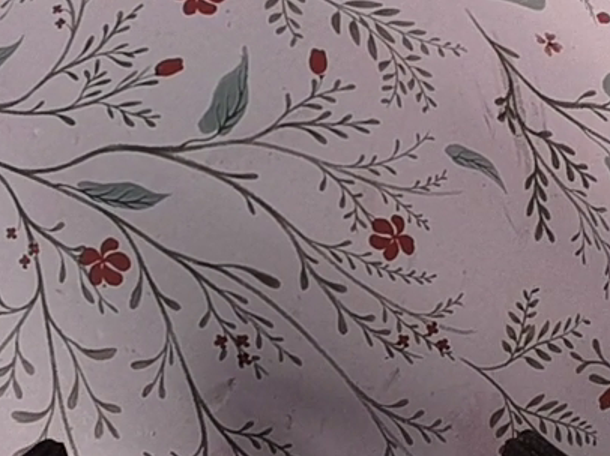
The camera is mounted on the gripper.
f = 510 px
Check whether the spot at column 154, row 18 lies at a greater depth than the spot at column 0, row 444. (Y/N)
Y
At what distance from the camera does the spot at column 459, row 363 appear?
15.3 centimetres from the camera.
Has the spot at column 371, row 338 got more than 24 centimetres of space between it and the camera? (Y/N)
N
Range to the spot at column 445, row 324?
15.4 centimetres, roughly.
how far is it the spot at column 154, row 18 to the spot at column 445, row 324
roughly 14.0 centimetres
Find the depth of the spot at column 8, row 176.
14.7 centimetres or so.
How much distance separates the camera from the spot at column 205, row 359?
About 14.6 centimetres from the camera.
